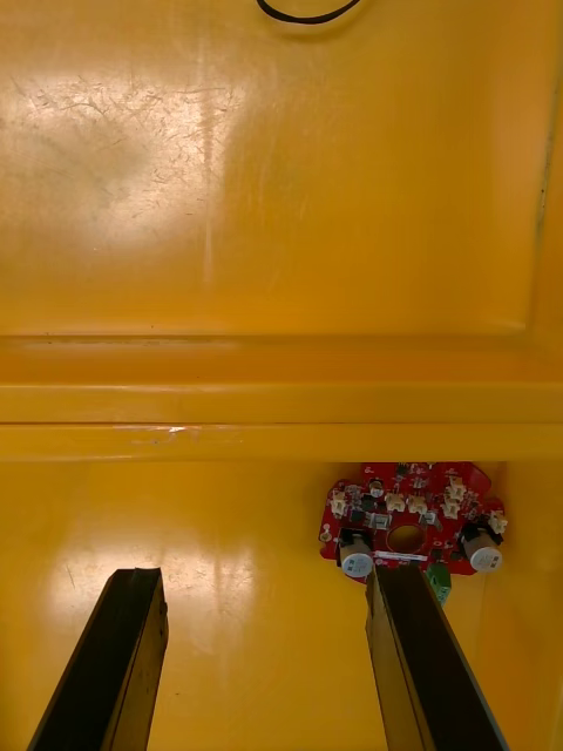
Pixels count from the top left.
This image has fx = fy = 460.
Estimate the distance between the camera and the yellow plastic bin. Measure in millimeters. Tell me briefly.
Somewhere near 214 millimeters.

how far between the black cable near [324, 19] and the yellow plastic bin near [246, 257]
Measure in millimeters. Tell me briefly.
I'd say 103 millimeters.

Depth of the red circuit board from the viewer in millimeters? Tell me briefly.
Its depth is about 232 millimeters.

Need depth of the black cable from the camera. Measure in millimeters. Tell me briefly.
It's about 190 millimeters away.

